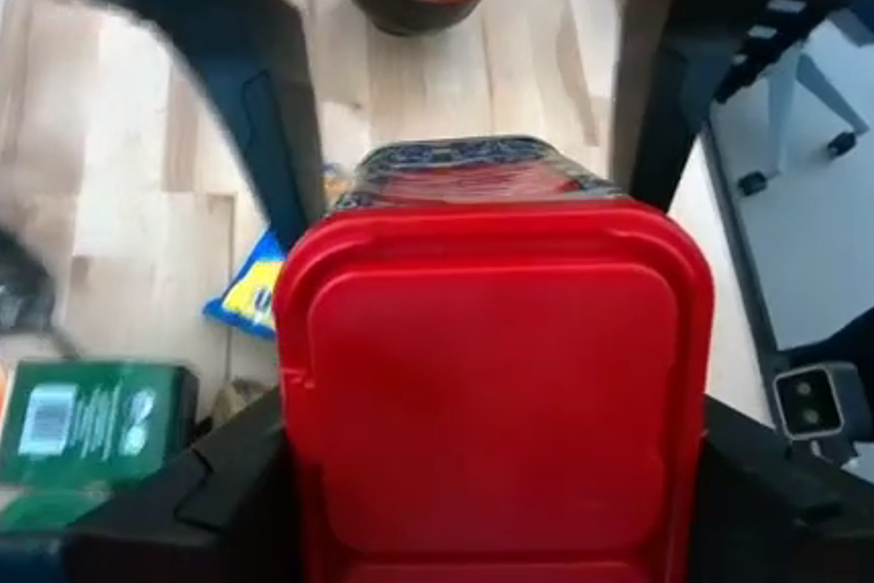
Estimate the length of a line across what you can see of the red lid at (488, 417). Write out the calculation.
Real size ≈ 4.6 cm
Endpoints: (286, 417), (701, 417)
Size in the image = 701 - 286 = 415 px
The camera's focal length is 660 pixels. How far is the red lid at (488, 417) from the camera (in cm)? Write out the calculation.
Distance from the camera = focal length * real size / size in the image = 660 * 4.6 / 415 = 7.3 cm
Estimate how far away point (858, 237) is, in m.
1.776
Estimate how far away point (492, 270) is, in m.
0.068
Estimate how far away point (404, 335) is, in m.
0.070
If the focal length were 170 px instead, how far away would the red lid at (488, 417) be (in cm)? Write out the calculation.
Distance from the camera = focal length * real size / size in the image = 170 * 4.6 / 415 = 1.9 cm
